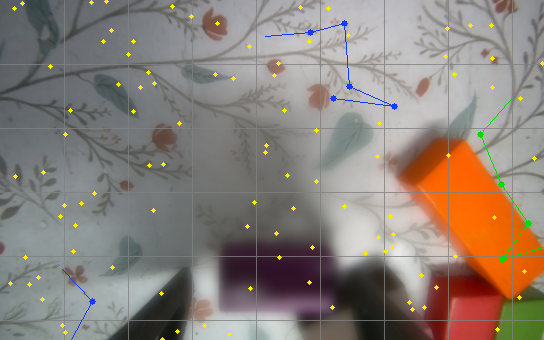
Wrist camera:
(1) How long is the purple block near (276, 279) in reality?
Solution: approximately 2.3 inches
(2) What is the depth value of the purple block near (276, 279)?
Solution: approximately 3.7 inches
